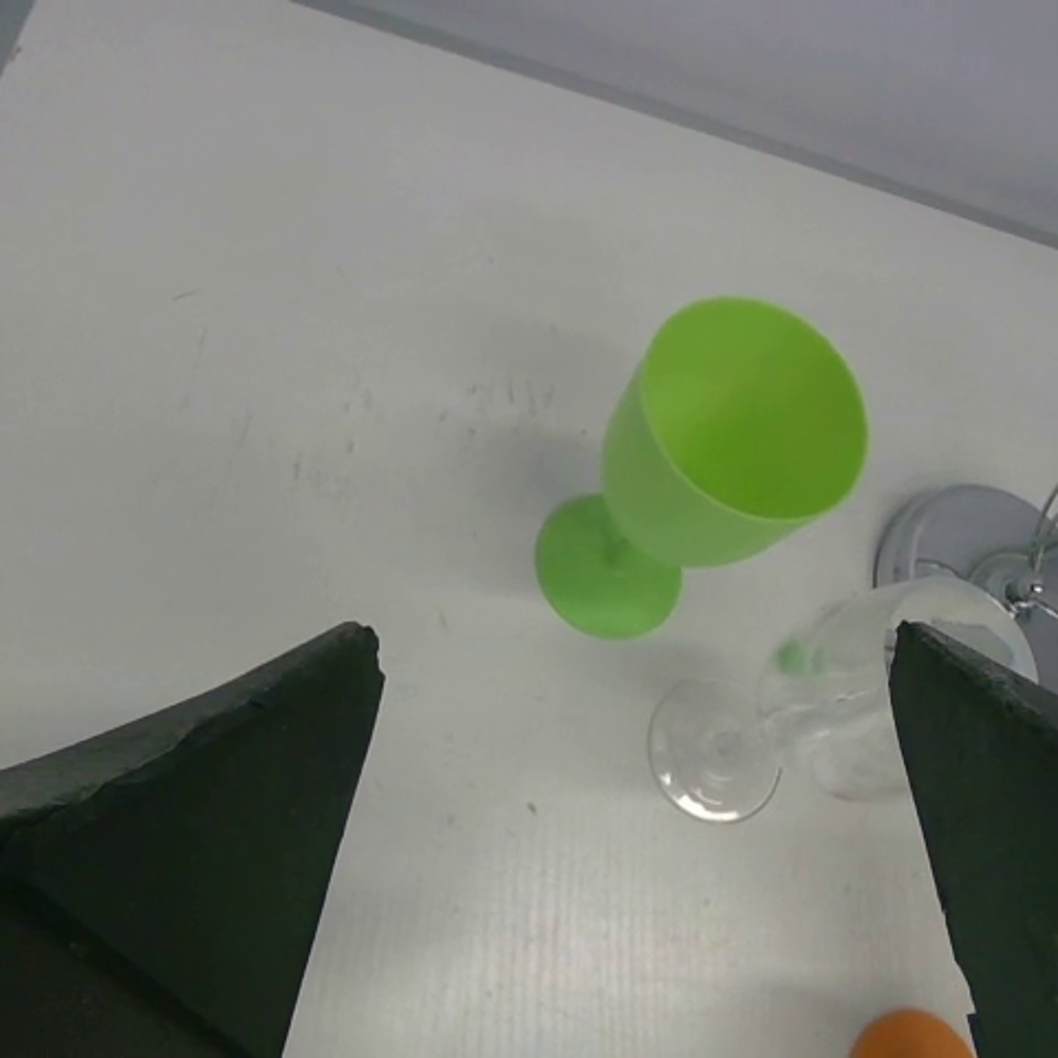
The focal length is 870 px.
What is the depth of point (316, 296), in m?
0.428
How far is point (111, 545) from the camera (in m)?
0.355
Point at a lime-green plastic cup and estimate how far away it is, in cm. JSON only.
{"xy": [739, 428], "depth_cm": 34.4}
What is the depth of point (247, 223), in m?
0.430
